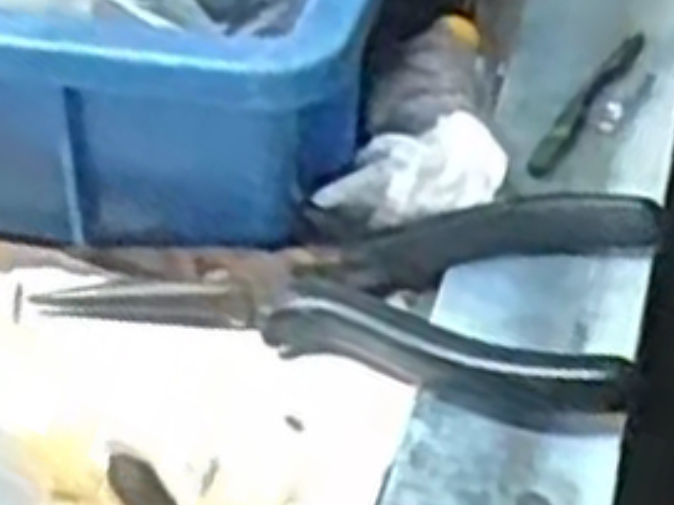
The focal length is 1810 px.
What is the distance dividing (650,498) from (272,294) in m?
0.80

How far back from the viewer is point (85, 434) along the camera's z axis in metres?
0.43

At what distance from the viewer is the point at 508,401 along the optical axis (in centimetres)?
42.6

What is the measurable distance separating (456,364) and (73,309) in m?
0.11

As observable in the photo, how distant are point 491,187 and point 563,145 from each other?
41 millimetres

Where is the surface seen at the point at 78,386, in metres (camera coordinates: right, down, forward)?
(-0.064, 0.033, 0.450)

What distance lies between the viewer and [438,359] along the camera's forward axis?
1.408ft

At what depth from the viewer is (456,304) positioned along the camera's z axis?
46.5cm

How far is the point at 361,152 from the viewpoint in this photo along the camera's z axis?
1.627ft

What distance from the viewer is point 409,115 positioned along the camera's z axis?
504 millimetres

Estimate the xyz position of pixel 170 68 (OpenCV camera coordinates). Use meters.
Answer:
(-0.039, -0.043, 0.432)

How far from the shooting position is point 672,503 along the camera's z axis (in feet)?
3.94

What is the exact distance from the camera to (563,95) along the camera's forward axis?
53.6 centimetres

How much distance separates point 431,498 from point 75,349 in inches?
4.15

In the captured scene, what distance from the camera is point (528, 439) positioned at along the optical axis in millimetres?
422

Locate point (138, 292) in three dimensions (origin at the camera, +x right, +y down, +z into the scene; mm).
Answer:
(-51, 10, 467)
